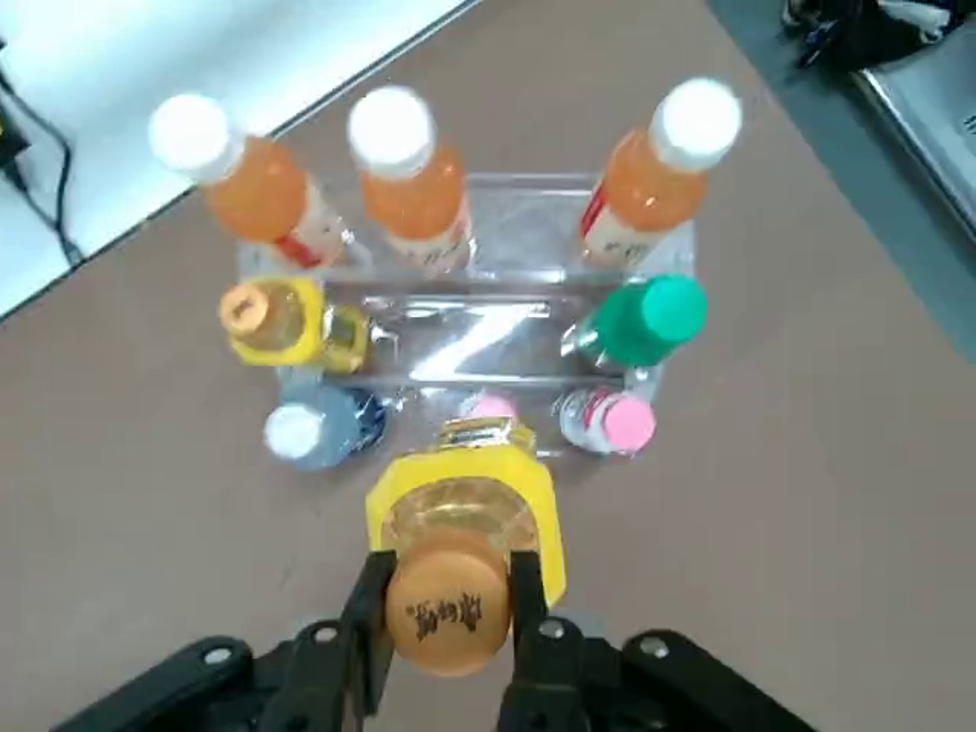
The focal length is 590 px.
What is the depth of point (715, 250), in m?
0.669
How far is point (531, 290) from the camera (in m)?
0.587
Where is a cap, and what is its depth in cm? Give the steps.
Position in the image: (391, 130)
Opposite edges: (391, 86), (391, 177)
Size in pixels = 177 - 86 = 91 px
Actual size ≈ 4.2 cm
Distance = focal length · actual size / size in pixels = 590 · 4.2 / 91 = 27.2 cm
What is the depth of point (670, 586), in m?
0.651
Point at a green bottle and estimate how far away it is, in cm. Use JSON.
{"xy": [645, 319], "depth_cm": 36.3}
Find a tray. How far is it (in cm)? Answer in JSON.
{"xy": [479, 328], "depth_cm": 59.3}
